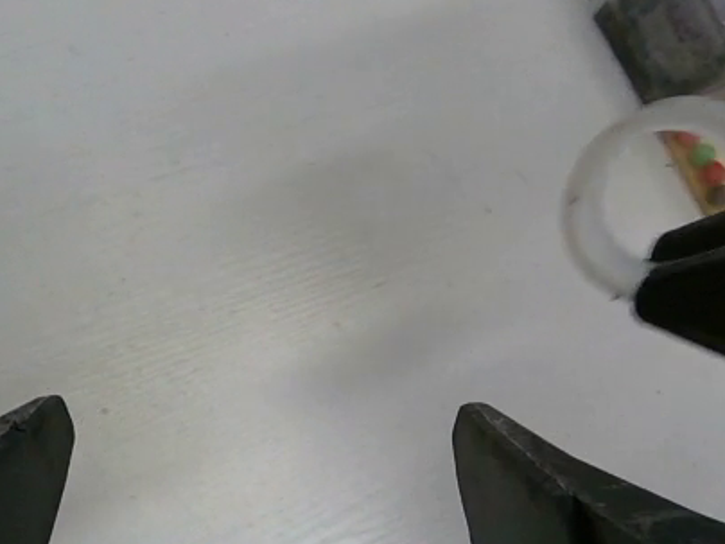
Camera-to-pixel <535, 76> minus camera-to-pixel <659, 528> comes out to 33.8 centimetres.
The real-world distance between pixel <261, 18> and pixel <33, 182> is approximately 14.3 centimetres.
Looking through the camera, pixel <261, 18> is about 36.6 centimetres away.
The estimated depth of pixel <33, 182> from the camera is 30.4 centimetres.
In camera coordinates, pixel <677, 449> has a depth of 38.9 centimetres.
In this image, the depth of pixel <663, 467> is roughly 38.3 centimetres.
